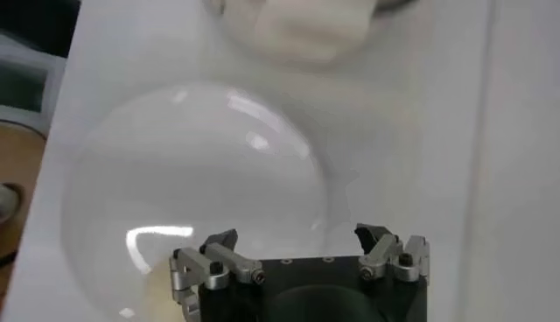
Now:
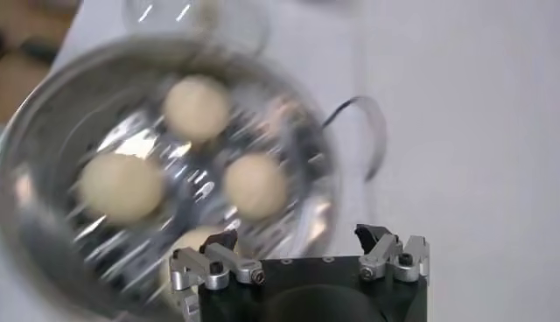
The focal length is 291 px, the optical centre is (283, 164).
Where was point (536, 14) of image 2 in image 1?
out of view
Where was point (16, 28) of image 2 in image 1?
out of view
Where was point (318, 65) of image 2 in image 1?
out of view
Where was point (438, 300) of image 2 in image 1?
out of view
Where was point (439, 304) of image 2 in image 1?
out of view
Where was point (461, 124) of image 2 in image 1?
out of view
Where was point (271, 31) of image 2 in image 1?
out of view
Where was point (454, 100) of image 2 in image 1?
out of view
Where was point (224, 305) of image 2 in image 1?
on the gripper
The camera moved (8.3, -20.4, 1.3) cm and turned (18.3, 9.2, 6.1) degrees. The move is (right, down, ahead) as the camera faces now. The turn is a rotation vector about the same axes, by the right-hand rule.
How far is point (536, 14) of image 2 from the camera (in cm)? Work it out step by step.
Same point in image 1: out of view, so can't triangulate
Estimated depth ~ 58.9 cm
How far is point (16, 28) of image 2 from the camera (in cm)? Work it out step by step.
Same point in image 1: out of view, so can't triangulate
Estimated depth ~ 127.4 cm
